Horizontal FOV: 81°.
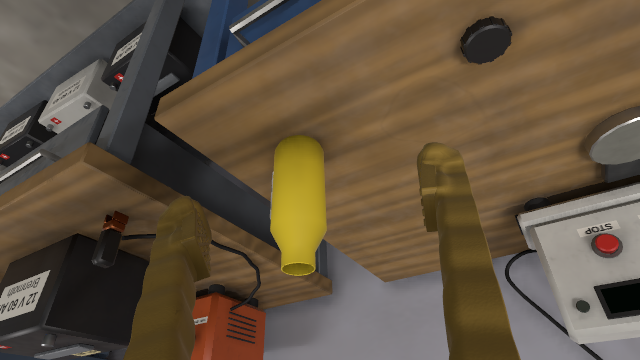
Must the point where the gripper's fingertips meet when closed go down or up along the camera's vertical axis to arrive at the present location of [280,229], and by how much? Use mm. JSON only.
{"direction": "down", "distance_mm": 49}

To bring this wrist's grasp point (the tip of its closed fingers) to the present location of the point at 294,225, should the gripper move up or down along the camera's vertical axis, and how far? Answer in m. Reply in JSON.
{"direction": "down", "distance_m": 0.044}

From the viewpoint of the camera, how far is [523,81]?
42.4 cm

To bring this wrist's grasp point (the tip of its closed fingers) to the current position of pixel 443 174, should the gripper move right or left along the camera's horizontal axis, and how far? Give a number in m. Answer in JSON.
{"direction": "right", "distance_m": 0.050}

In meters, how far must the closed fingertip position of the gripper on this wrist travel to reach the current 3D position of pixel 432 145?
0.06

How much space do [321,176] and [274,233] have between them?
92 mm

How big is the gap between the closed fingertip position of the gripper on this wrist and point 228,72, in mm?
286

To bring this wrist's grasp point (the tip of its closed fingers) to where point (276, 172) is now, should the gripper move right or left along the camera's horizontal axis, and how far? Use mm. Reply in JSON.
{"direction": "left", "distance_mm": 50}

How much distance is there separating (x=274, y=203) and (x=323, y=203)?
0.190 ft

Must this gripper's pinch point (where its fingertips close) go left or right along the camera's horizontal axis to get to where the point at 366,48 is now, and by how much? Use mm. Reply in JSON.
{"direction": "right", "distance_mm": 51}

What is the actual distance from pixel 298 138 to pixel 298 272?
16.6cm

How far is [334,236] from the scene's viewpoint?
2.397 ft

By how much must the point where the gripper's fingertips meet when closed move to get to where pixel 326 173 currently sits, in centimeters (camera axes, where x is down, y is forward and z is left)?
(-1.6, 38.6, -1.4)

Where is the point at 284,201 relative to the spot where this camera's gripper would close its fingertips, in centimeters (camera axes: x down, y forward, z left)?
(1.8, 25.7, 3.7)

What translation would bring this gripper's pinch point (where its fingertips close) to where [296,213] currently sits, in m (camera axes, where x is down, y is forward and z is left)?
(0.031, 0.244, 0.022)

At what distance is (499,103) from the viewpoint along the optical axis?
451 mm

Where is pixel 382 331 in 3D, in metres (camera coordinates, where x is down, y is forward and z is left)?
(0.373, 0.927, -0.154)

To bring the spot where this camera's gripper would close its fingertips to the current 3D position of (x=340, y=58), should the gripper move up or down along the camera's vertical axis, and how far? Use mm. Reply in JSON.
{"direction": "up", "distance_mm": 133}

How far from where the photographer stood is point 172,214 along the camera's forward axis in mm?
157

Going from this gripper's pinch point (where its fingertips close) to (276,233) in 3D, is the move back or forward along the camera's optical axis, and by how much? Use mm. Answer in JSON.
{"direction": "forward", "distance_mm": 252}
